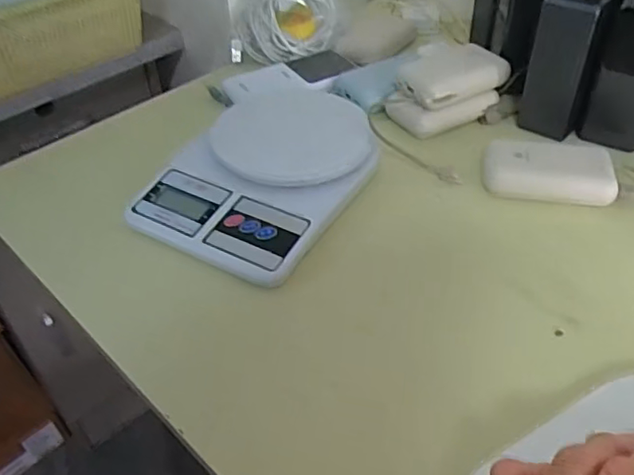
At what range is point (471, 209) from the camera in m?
0.506

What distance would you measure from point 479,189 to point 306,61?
11.58 inches

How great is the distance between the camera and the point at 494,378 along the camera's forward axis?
1.246 ft

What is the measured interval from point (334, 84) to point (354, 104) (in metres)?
0.065

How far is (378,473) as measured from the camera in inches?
21.47

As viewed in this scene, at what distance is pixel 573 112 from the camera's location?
558mm

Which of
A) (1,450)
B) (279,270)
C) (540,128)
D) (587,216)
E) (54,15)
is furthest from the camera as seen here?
(1,450)

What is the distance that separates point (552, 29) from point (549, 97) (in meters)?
0.063

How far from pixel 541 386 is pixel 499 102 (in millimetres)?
336

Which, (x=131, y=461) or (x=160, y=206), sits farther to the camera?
(x=131, y=461)

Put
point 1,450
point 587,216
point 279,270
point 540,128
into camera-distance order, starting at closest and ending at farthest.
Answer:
point 279,270, point 587,216, point 540,128, point 1,450

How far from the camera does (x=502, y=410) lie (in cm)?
36.2

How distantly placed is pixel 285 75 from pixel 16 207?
29.9 centimetres

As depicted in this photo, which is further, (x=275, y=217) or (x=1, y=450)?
(x=1, y=450)

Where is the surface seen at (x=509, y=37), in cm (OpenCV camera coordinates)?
(19.1, -19.8, 59.0)

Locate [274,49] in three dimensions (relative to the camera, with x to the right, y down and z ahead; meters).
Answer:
(-0.050, -0.219, 0.697)

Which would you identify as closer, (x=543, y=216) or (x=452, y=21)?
(x=543, y=216)

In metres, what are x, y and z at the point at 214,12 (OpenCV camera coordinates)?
(-0.121, -0.266, 0.704)

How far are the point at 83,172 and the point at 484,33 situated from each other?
1.508 ft

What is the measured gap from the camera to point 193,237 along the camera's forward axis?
47.0cm

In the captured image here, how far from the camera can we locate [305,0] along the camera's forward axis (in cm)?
69.3

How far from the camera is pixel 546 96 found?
550 mm

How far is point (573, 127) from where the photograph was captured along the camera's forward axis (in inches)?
22.47
